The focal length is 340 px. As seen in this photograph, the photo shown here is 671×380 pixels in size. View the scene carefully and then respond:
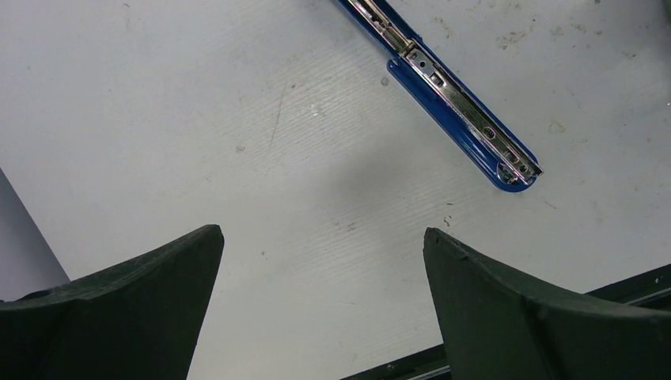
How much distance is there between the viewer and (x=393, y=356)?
1.078ft

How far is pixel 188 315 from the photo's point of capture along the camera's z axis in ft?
0.381

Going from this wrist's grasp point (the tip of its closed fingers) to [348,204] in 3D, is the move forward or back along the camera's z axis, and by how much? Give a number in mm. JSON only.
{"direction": "forward", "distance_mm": 154}

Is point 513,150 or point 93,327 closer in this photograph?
point 93,327

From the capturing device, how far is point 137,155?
315 millimetres

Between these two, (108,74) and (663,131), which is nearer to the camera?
(663,131)

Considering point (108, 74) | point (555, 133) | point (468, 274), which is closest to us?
point (468, 274)

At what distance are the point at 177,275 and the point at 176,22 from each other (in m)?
0.263

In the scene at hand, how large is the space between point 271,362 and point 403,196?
0.701 ft

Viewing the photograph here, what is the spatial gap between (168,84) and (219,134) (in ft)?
0.204

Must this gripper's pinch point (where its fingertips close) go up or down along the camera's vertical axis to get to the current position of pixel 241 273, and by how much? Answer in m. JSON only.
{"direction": "down", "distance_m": 0.059}

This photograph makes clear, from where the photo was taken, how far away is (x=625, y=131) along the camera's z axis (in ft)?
0.885

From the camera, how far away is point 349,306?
0.323m

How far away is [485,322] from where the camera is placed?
0.288ft

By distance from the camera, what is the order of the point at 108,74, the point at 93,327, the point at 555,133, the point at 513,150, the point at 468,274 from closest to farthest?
the point at 93,327 < the point at 468,274 < the point at 513,150 < the point at 555,133 < the point at 108,74

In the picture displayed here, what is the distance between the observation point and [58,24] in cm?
29.9

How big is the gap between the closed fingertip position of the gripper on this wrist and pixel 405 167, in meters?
0.163

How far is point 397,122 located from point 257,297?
0.684 ft

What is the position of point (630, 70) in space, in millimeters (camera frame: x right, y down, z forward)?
(229, -96, 261)

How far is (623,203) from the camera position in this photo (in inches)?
11.04

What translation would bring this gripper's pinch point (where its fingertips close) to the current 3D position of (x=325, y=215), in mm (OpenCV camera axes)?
(-2, 2, 158)

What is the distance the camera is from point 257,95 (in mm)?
293

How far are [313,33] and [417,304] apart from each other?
25.4 centimetres

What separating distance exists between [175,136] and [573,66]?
0.337 m

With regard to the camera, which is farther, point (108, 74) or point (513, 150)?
point (108, 74)

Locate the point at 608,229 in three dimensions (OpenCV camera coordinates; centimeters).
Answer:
(23.2, 2.9, 28.6)

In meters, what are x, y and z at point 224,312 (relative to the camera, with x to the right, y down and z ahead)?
(-0.108, 0.117, 0.337)
